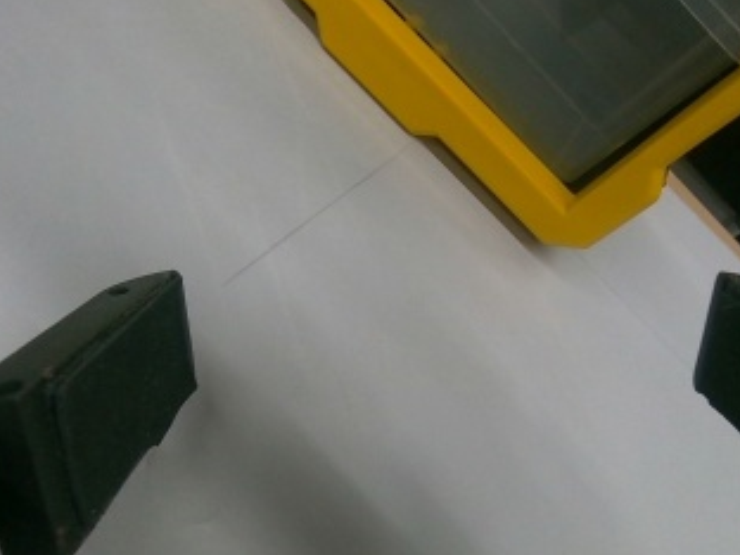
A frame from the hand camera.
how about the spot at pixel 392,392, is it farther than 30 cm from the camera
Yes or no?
No.
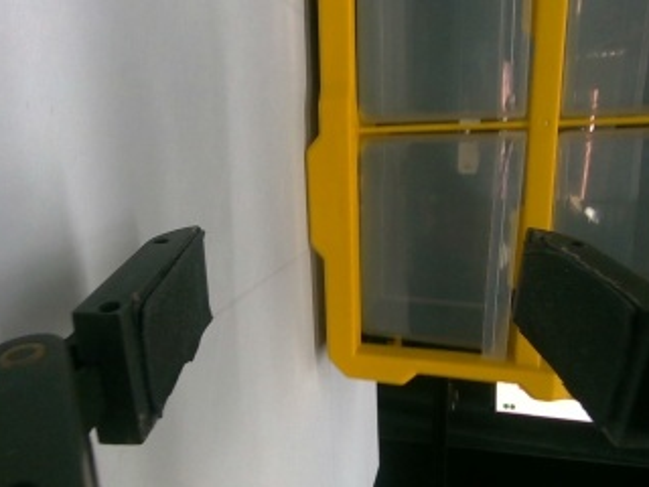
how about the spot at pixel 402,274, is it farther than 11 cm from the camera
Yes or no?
Yes.
